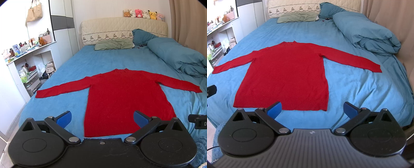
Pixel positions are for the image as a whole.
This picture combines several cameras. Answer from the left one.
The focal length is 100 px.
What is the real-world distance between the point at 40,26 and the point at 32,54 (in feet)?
1.37

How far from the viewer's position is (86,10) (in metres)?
1.49

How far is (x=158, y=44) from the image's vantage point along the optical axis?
957 millimetres

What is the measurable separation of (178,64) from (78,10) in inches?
81.43

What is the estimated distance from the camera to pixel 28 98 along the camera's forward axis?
101.6 centimetres

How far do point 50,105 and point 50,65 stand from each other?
858 mm

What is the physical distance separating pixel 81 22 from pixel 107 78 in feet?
5.62

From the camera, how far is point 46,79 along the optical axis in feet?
3.96

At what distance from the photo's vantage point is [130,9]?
1.34 meters

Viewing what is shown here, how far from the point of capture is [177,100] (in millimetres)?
439

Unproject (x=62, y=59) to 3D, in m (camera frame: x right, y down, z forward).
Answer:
(-0.600, -0.466, 1.335)

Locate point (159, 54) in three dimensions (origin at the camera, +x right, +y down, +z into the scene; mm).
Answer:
(677, -416, 941)

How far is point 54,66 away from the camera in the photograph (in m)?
1.17

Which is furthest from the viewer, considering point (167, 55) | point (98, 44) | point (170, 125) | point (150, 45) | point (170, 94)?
point (98, 44)

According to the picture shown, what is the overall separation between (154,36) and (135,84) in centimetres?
141.1

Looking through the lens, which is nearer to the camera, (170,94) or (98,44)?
(170,94)

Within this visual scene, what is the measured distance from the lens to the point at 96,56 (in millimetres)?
1187

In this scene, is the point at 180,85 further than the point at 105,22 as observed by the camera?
No

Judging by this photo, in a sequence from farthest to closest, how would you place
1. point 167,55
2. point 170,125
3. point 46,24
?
1. point 46,24
2. point 167,55
3. point 170,125

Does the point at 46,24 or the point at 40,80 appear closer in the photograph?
the point at 46,24

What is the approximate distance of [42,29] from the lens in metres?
0.95

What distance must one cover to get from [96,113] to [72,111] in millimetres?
127

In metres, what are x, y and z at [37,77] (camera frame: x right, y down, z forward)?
(-0.935, -0.174, 1.150)
